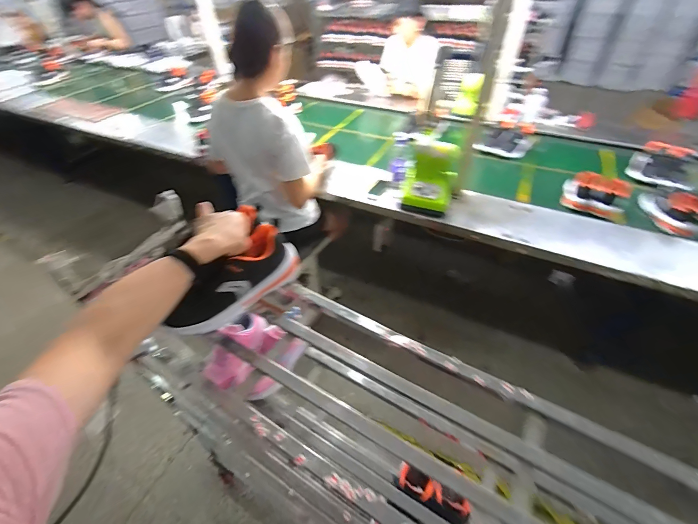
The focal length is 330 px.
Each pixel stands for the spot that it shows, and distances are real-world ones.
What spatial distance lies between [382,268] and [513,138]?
1.129m

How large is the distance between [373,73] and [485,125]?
1044 millimetres

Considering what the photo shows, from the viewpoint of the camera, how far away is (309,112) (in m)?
2.424

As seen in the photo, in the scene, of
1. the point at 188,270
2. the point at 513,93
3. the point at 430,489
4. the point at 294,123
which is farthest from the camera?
the point at 513,93

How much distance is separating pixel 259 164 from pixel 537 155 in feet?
5.292

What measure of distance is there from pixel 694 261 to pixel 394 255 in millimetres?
1506

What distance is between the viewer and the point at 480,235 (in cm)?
127.1

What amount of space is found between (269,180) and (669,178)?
1.764 metres

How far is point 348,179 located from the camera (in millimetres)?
1574

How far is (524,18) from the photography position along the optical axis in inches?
80.46

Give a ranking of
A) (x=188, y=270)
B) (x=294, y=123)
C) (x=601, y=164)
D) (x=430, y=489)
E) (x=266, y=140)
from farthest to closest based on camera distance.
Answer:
1. (x=601, y=164)
2. (x=294, y=123)
3. (x=266, y=140)
4. (x=430, y=489)
5. (x=188, y=270)

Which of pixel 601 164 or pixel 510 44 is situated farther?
pixel 510 44

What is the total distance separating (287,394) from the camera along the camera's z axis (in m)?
0.760

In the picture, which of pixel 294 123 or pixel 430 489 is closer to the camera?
pixel 430 489

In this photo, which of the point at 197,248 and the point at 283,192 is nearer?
the point at 197,248

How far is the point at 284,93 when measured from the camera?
2300 mm

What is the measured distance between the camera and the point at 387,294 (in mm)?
2298

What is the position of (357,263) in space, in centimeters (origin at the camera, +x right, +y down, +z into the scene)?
(6.3, 1.3, 240.7)

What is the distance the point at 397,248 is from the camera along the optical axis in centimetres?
240.1

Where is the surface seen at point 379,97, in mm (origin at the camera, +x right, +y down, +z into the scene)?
(222, -1193, 2420)

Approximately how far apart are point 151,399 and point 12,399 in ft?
4.951

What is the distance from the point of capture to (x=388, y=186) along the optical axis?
56.76 inches

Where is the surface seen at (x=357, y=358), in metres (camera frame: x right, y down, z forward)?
(0.014, 0.159, 0.547)
